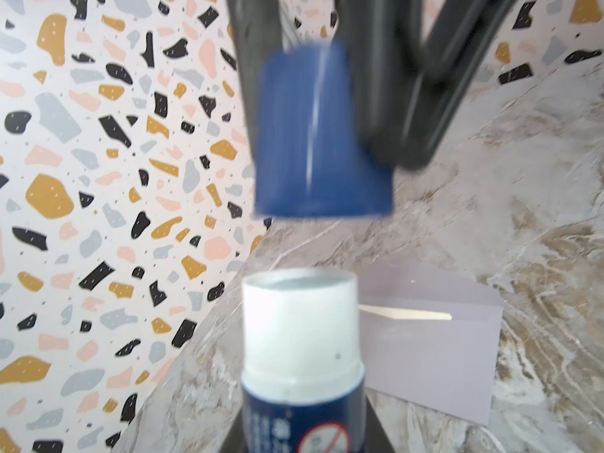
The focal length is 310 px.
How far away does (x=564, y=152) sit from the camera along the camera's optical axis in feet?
1.272

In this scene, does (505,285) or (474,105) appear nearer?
(505,285)

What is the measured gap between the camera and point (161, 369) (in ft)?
1.987

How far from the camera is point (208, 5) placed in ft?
2.222

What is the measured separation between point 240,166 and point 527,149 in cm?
55.0

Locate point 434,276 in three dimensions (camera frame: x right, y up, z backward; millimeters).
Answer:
(166, -59, -377)

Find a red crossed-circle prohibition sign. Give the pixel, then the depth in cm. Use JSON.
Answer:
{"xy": [322, 452], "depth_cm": 5.3}

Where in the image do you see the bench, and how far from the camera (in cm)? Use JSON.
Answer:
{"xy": [589, 234], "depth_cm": 30.4}

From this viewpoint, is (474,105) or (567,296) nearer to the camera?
(567,296)

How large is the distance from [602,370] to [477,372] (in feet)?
0.295

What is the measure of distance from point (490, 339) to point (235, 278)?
1.636ft

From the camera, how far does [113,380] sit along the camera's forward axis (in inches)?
21.78

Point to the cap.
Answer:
(316,140)

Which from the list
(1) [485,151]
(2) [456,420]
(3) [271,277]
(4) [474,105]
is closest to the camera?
(3) [271,277]

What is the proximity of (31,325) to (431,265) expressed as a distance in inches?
23.82

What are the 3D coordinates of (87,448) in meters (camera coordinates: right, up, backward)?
(-0.368, -0.357, -0.524)

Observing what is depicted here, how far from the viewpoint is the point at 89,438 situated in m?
0.526

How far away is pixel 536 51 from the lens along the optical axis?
0.565 metres

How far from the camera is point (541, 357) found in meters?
0.259

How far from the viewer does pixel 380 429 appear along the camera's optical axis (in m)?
0.066

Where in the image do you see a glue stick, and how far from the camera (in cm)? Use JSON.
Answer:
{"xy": [300, 329], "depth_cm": 5.4}
